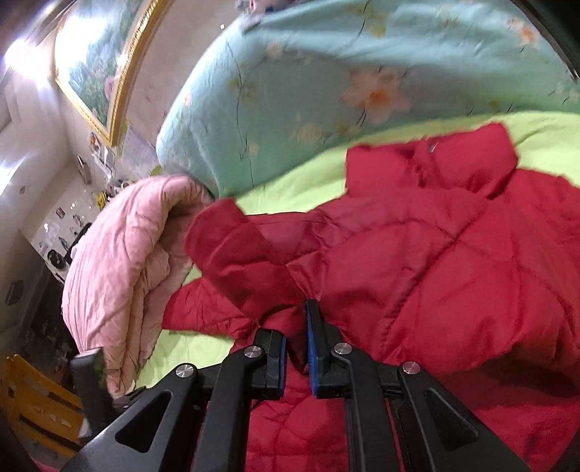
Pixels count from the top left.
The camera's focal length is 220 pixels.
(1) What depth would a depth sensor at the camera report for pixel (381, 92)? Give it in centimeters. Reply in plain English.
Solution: Seen from the camera, pixel (381, 92) lies at a depth of 26.0 cm.
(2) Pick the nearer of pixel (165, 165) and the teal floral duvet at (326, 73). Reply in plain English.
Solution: The nearer to the camera, of pixel (165, 165) and the teal floral duvet at (326, 73), is the teal floral duvet at (326, 73).
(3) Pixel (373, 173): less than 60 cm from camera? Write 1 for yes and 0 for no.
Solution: 1
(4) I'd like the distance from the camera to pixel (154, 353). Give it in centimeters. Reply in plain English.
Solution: Pixel (154, 353) appears at a camera distance of 50.0 cm.
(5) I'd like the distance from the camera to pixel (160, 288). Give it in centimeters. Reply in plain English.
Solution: Pixel (160, 288) has a depth from the camera of 57.4 cm.
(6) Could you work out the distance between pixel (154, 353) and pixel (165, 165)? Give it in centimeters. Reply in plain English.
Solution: From pixel (154, 353) to pixel (165, 165) it is 58.0 cm.
